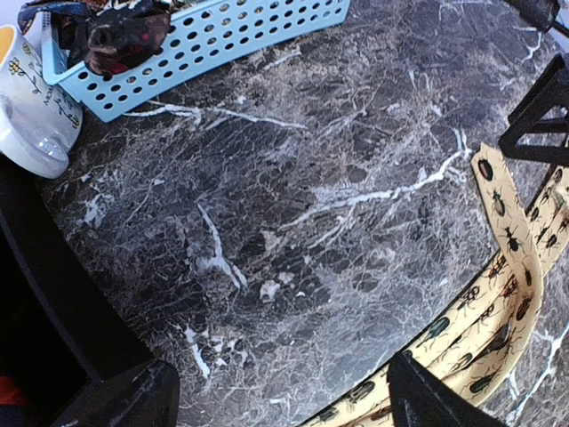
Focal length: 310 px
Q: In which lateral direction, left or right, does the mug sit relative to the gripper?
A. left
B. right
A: A. left
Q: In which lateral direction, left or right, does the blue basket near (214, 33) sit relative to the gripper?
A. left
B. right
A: A. left
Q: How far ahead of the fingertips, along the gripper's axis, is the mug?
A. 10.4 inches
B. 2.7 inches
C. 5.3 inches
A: C. 5.3 inches
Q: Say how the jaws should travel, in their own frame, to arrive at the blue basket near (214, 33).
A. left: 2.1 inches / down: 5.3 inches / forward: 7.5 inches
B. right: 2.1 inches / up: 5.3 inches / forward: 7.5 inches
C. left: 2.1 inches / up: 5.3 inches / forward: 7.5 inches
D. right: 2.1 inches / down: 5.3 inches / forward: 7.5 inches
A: C. left: 2.1 inches / up: 5.3 inches / forward: 7.5 inches
